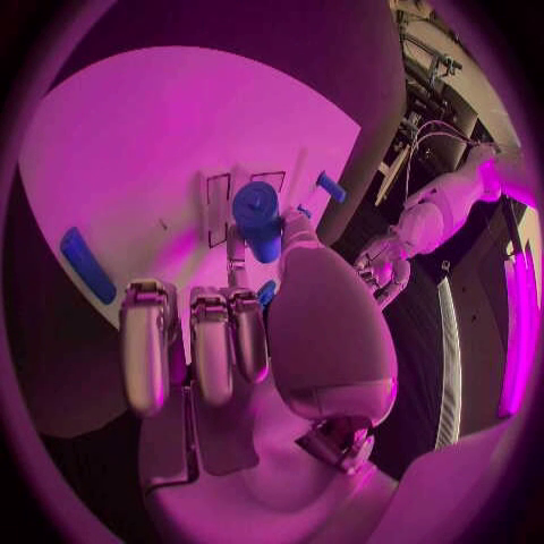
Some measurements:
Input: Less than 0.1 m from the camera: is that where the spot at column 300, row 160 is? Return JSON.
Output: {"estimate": false}
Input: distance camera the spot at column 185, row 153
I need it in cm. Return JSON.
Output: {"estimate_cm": 7.8}
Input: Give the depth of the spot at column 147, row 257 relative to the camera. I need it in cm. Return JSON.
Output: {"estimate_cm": 9.9}
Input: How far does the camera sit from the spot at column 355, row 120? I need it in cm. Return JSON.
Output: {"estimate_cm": 17.4}
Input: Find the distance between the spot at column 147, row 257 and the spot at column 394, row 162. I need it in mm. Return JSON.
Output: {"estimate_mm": 1800}
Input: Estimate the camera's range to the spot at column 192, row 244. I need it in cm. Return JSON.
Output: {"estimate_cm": 12.6}
